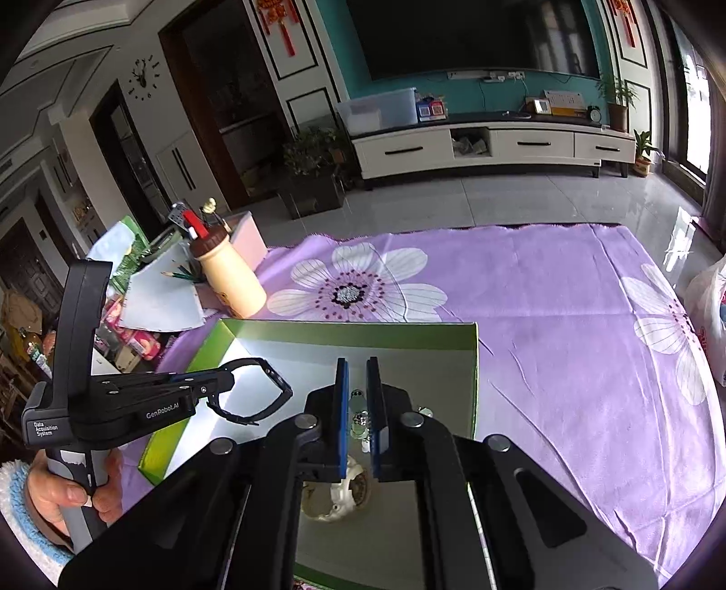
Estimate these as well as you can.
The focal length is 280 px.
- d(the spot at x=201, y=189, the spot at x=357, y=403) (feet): 9.5
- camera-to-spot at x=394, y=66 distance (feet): 4.4
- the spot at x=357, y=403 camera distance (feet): 0.4
